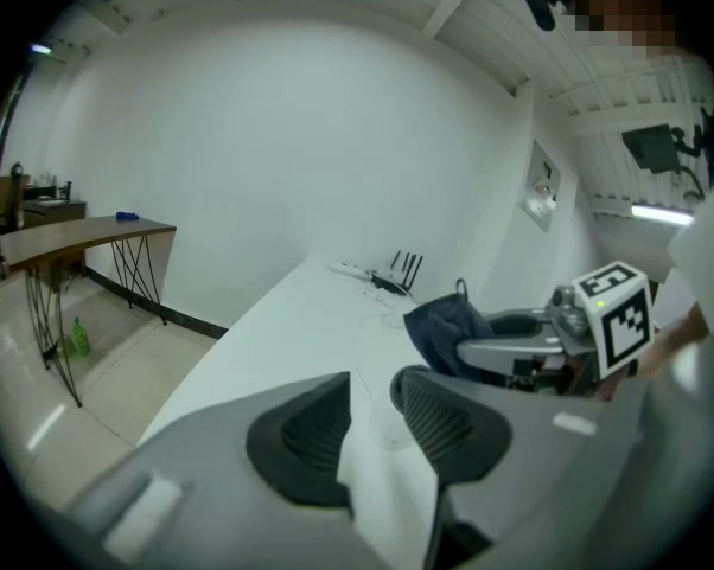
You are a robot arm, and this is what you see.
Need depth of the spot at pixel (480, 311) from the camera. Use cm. The spot at pixel (480, 311) sits about 98.1cm away.
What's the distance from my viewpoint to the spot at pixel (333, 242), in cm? 97.3cm, roughly.
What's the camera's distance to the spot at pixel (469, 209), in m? It's 0.973m away.
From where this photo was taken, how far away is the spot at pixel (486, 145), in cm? Estimated at 82.6cm.
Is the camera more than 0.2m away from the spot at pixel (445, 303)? No
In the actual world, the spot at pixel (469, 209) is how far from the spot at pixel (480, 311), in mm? About 663mm, straight-line.
